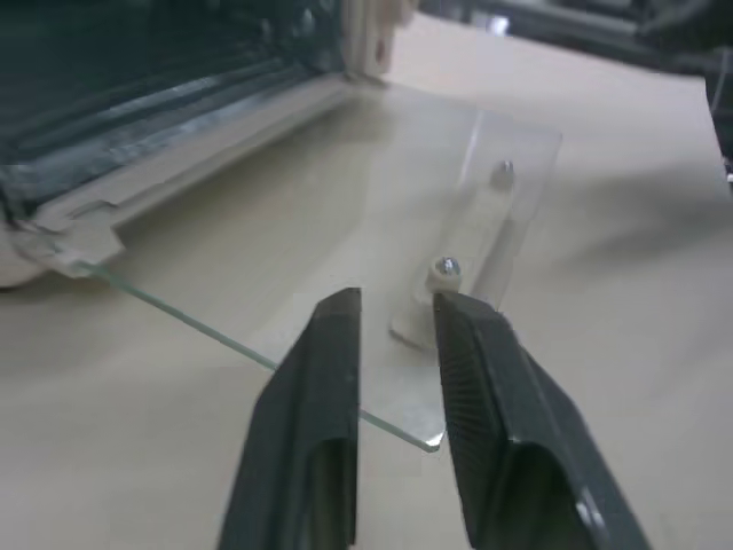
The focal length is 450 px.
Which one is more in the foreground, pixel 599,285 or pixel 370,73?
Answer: pixel 599,285
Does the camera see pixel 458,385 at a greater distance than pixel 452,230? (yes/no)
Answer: No.
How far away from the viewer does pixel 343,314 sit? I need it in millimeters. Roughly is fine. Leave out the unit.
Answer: 81
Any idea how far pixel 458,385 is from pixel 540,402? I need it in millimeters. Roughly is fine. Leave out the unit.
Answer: 15
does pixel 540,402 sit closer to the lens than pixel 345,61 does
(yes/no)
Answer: Yes.
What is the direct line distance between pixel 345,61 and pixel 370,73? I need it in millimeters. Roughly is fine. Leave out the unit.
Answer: 34
